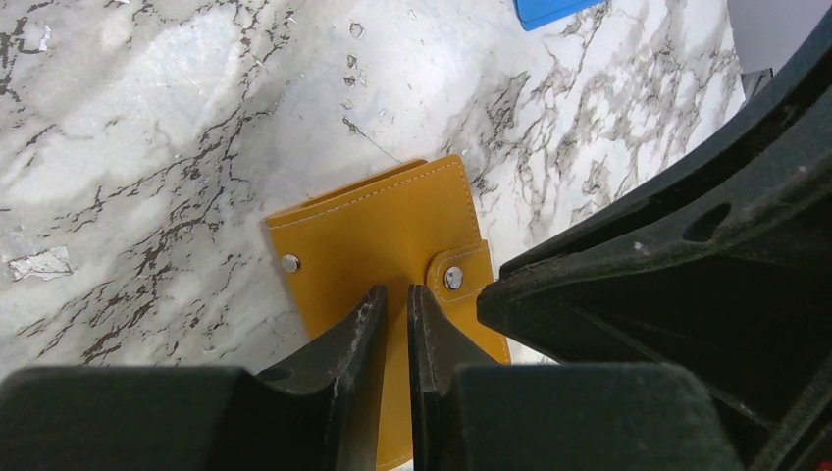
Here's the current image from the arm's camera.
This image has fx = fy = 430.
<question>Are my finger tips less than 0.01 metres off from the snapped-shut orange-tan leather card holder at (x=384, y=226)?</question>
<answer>No.</answer>
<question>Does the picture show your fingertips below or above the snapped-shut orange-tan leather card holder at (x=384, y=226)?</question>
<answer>Below.</answer>
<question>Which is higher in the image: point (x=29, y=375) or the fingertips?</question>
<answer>The fingertips.</answer>
